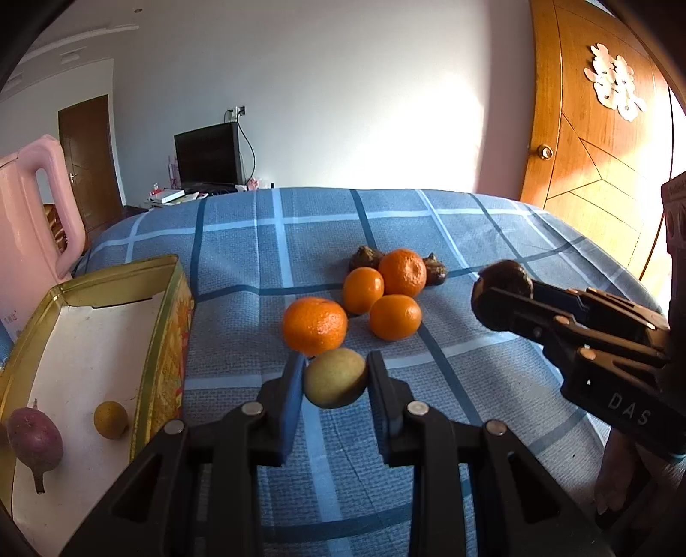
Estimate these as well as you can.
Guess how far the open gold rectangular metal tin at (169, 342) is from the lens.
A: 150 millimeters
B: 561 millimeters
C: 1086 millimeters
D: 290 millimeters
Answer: A
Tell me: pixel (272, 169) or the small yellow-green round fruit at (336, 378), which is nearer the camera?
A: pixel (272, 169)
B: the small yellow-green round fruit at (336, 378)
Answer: B
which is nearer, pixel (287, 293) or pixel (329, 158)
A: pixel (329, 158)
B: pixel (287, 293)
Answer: B
